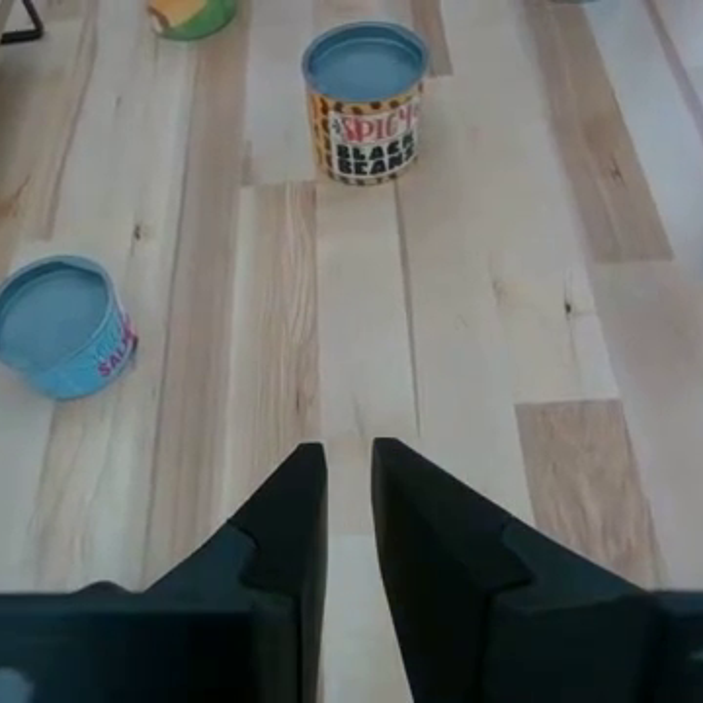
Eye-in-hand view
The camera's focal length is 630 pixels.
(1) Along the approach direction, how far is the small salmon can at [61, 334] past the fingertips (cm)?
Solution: 19.5 cm in the pointing direction.
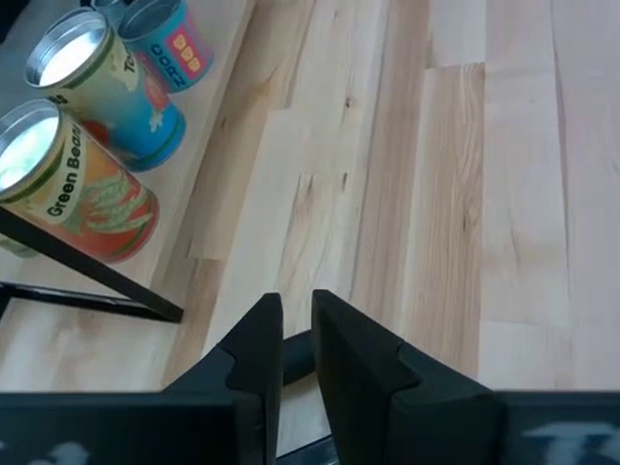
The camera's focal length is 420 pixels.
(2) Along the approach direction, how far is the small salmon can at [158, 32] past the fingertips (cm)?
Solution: 26.4 cm in the pointing direction.
